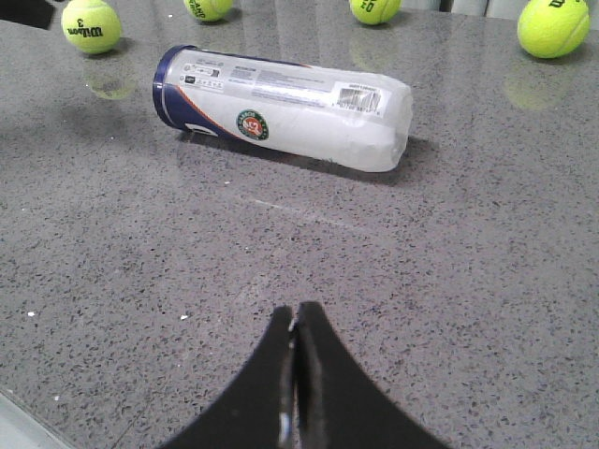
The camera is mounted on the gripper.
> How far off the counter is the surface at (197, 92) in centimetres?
Its height is 5.4cm.
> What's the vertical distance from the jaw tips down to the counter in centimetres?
I'd estimate 13.4cm.
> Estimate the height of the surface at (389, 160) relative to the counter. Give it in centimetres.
It's 2.6cm up.
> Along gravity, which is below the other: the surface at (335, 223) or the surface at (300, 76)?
The surface at (335, 223) is lower.
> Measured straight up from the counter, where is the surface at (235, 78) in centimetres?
Its height is 6.5cm.
